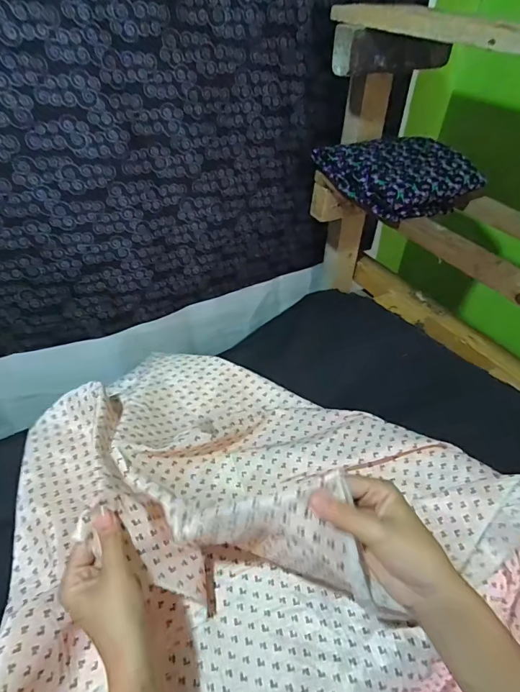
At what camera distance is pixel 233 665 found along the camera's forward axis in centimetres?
38.0

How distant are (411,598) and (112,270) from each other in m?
0.60

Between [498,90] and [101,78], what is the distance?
699 millimetres

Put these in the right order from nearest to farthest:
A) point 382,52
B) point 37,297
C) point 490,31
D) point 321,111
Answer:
point 490,31 < point 382,52 < point 37,297 < point 321,111

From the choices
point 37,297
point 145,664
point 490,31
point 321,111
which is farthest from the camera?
point 321,111

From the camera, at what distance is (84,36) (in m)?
0.48

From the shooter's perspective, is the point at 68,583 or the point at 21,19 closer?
the point at 68,583

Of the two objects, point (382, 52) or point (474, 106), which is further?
point (474, 106)

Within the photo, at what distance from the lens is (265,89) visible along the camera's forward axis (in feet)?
2.09

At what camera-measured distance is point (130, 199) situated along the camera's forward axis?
2.044 feet

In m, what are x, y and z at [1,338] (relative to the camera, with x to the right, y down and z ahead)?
(-0.415, -0.012, 0.670)

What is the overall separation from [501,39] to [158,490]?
56.4 centimetres

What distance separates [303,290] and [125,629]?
741 millimetres

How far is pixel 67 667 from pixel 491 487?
448 mm

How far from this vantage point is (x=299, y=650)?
1.275 ft

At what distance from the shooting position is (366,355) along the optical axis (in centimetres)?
89.7

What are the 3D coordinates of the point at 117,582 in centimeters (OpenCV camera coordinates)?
(-11.2, 18.6, 32.8)

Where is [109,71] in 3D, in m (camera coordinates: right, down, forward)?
(-0.186, -0.339, 0.516)

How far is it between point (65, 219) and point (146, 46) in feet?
0.81

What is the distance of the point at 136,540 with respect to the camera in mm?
372

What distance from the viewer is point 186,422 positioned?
56.3cm

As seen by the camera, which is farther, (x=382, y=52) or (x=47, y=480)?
(x=382, y=52)

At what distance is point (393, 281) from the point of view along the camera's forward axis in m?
0.85
